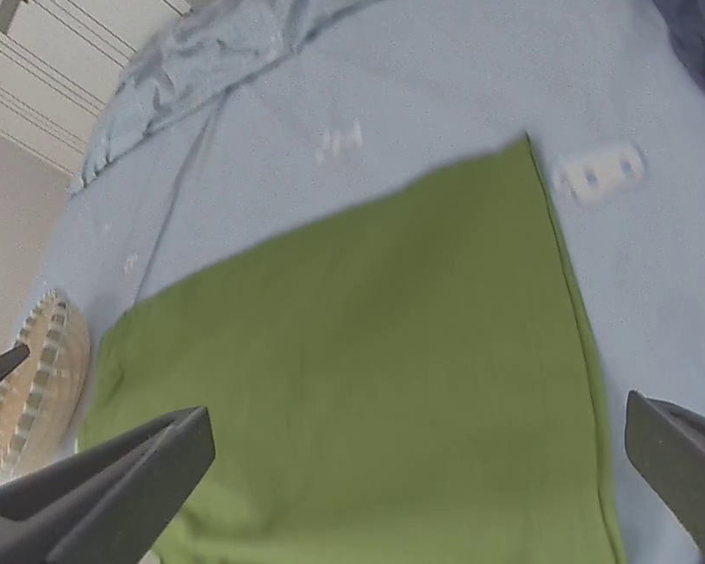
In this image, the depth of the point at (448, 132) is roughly 0.297 m.
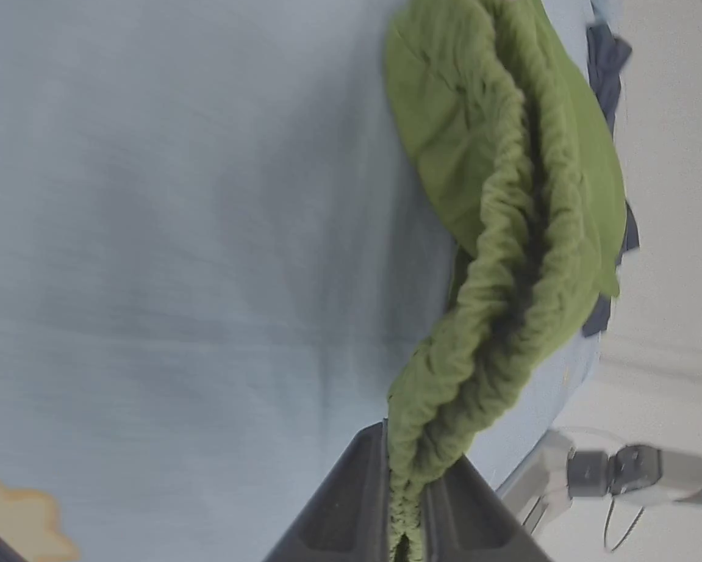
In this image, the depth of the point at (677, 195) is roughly 0.574 m.
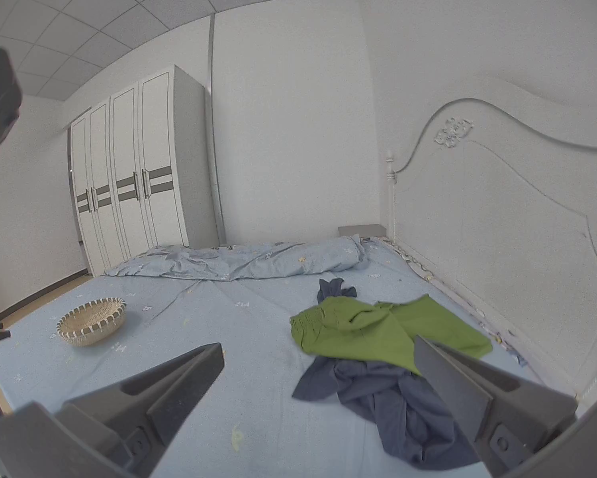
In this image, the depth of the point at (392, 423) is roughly 0.225 m.
